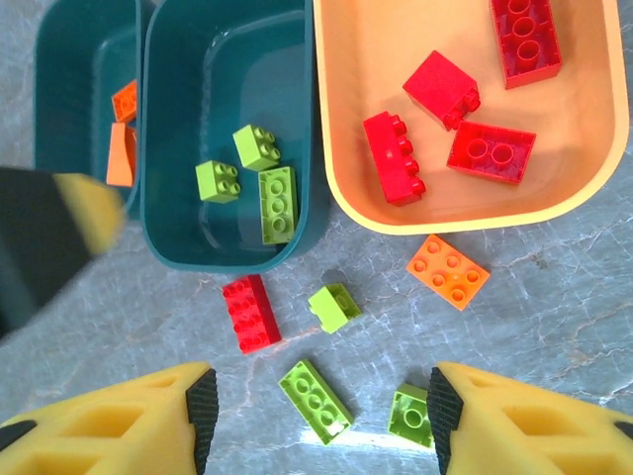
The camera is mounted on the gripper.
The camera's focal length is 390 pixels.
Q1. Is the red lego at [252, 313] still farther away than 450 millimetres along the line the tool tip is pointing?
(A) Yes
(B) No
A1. (B)

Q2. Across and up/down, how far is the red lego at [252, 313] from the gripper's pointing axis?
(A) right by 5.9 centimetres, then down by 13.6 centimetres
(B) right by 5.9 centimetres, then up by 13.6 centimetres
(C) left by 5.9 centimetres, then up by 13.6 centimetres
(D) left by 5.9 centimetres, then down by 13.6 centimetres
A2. (D)

